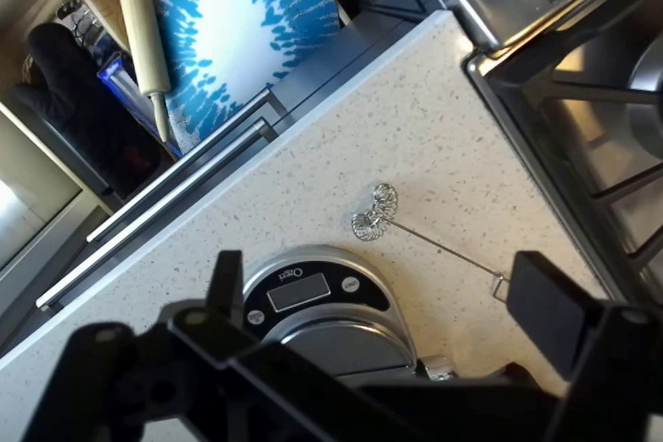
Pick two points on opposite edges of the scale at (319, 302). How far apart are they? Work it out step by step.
Physical size: about 16.4 cm
Edges: (255, 270), (414, 350)
Size in the image = sqrt((414 - 255)^2 + (350 - 270)^2) = 178 px
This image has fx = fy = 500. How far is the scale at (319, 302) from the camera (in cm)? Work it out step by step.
Distance = focal length * physical size / size in the image = 500 * 16.4 / 178 = 46.1 cm
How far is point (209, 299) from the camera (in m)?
0.13
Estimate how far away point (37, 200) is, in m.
1.05
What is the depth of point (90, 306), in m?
0.47
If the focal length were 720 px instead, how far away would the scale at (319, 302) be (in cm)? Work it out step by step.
Distance = focal length * physical size / size in the image = 720 * 16.4 / 178 = 66.3 cm
